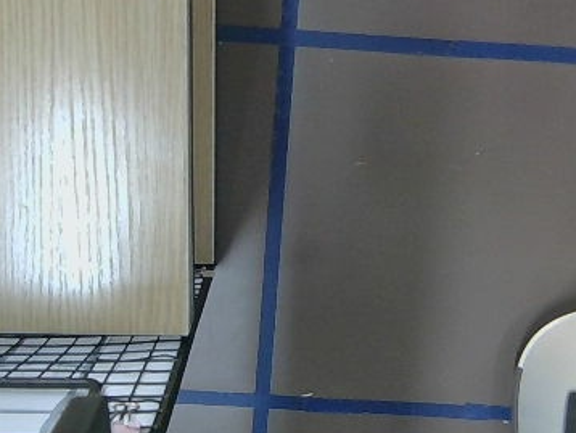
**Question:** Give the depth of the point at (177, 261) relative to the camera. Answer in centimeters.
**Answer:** about 43 centimeters

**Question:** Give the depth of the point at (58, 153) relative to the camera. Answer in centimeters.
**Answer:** about 39 centimeters

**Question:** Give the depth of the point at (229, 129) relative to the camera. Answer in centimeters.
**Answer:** about 46 centimeters

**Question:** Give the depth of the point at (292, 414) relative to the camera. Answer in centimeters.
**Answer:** about 49 centimeters

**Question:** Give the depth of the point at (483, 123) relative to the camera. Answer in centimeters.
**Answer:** about 48 centimeters

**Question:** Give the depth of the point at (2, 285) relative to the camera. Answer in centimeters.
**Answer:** about 40 centimeters

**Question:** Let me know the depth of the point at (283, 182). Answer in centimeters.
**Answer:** about 47 centimeters

